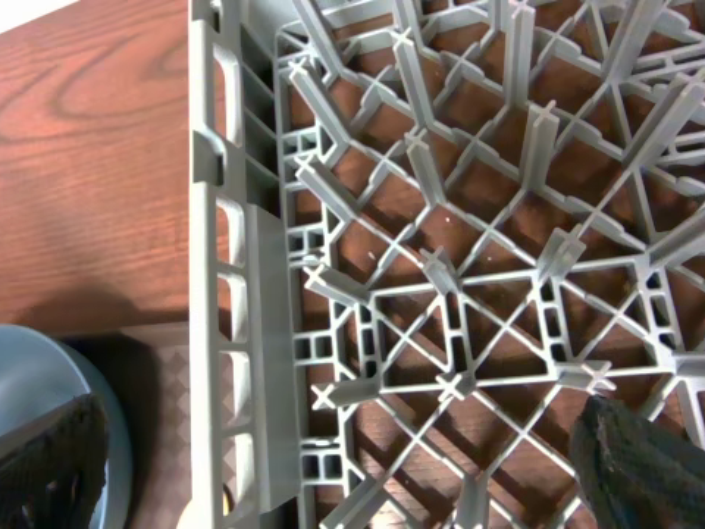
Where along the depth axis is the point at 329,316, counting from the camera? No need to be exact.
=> about 28 cm
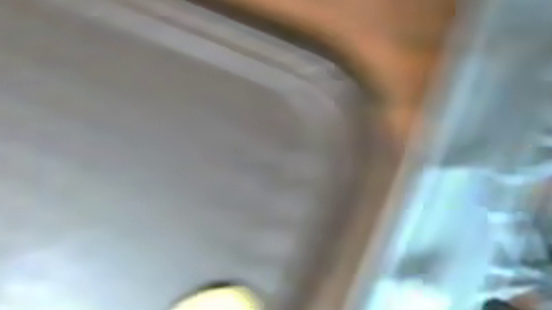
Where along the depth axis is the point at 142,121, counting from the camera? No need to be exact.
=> about 28 cm
